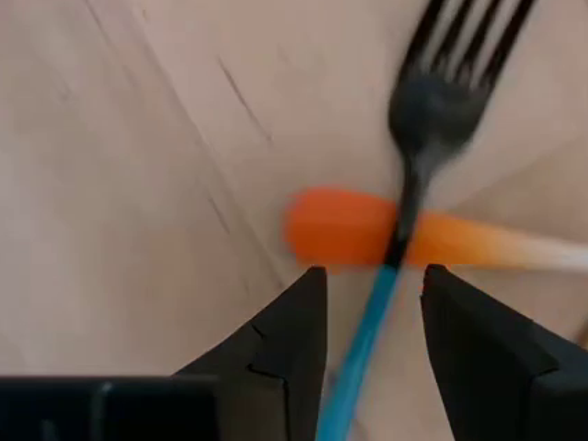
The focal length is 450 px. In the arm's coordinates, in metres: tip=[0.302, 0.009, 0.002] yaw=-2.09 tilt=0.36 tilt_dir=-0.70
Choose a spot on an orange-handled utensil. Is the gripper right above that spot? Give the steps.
Orange-handled utensil: pixel (451, 237)
Where the gripper would land: (373, 274)
Error right in the picture ≈ 0.021 m
Error up in the picture ≈ 0.010 m
Picture right, in the arm's axes = (cos(yaw), sin(yaw)) = (cos(-2.09), sin(-2.09)) = (-0.496, -0.868)
Picture up, in the arm's axes = (-sin(yaw), cos(yaw)) = (0.868, -0.496)
Move = error right × picture right + error up × picture up = 0.021 × (-0.496, -0.868) + 0.010 × (0.868, -0.496) = (-0.002, -0.023) m
Goal = tip + move = (0.302, 0.009) + (-0.002, -0.023) = (0.300, -0.014) m
Length of the move = √((-0.002)² + (-0.023)²) = 0.023 m
Lined up (within 0.02 m)? 0.023 ≥ 0.02, so no
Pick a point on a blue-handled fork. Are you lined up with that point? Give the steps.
Blue-handled fork: pixel (412, 195)
Where the gripper would land: (373, 274)
Error right in the picture ≈ 0.010 m
Error up in the picture ≈ 0.021 m
Picture right, in the arm's axes = (cos(yaw), sin(yaw)) = (cos(-2.09), sin(-2.09)) = (-0.496, -0.868)
Picture up, in the arm's axes = (-sin(yaw), cos(yaw)) = (0.868, -0.496)
Move = error right × picture right + error up × picture up = 0.010 × (-0.496, -0.868) + 0.021 × (0.868, -0.496) = (0.013, -0.019) m
Goal = tip + move = (0.302, 0.009) + (0.013, -0.019) = (0.315, -0.010) m
Length of the move = √(0.013² + (-0.019)²) = 0.023 m
Lined up (within 0.02 m)? 0.023 ≥ 0.02, so no
